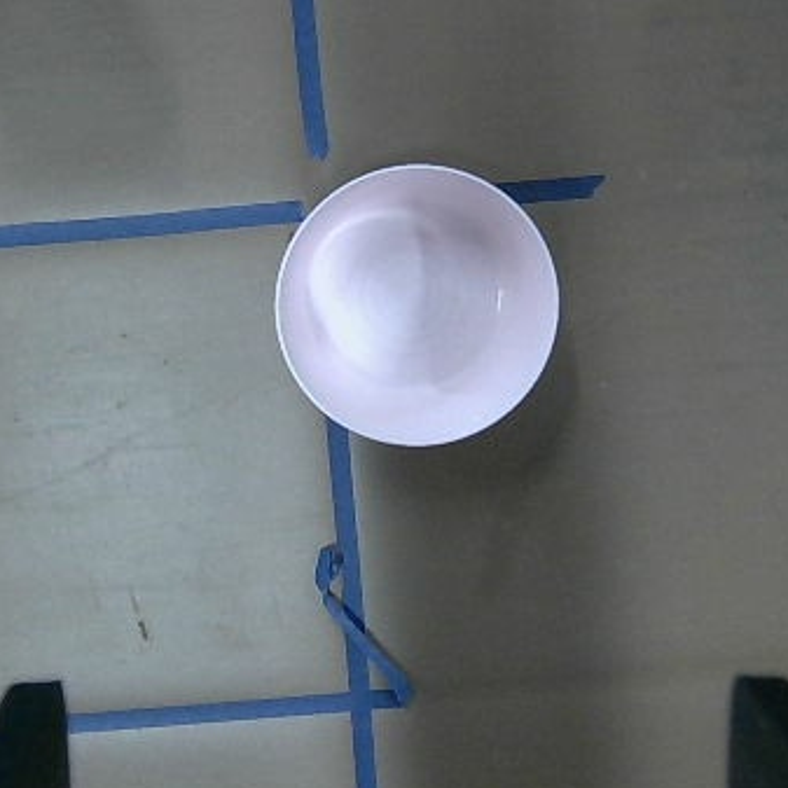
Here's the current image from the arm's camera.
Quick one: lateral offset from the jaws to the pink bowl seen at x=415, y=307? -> 3.1 centimetres to the right or so.
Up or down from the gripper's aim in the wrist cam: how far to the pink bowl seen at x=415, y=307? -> The pink bowl seen at x=415, y=307 is 1.9 centimetres up.
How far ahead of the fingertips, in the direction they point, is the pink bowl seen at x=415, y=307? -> Roughly 34.1 centimetres.
